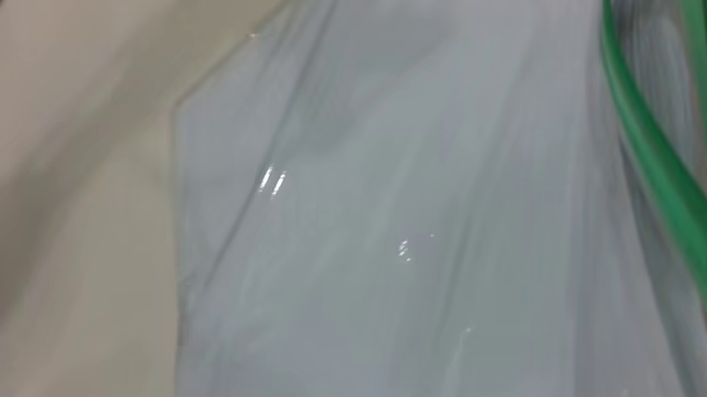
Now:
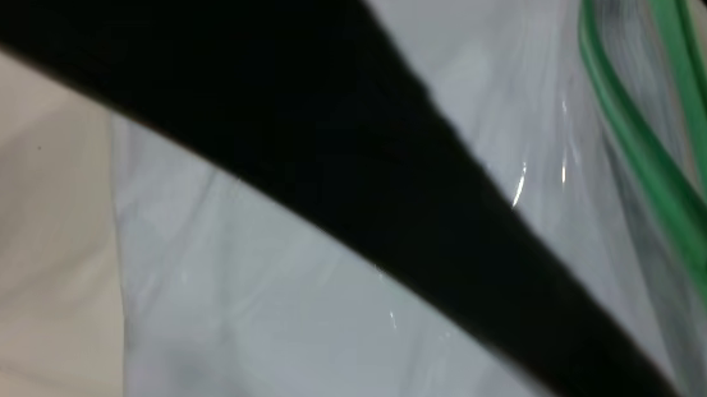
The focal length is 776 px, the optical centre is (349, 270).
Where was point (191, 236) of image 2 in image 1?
[239, 248]
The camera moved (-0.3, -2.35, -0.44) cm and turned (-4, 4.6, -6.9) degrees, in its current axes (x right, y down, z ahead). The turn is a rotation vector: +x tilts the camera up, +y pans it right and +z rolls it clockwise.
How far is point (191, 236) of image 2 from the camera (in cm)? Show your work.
Same point in image 1: (239, 248)
Lens distortion: small
Without the rotation = (239, 248) rotated by (4, -4.6, 6.9) degrees = (181, 176)
Parallax in y = 176 − 236 = -60 px
Pixels from centre = 176 − 270 = -94 px
Depth = (focal length × move down − pixels from centre × move ahead) ÷ parallax = (776 × (-2.35) − (-94) × (-0.44)) ÷ (-60) = (-1823.6 − 41.36) ÷ (-60) = -1864.96 ÷ (-60) = 31.1 cm
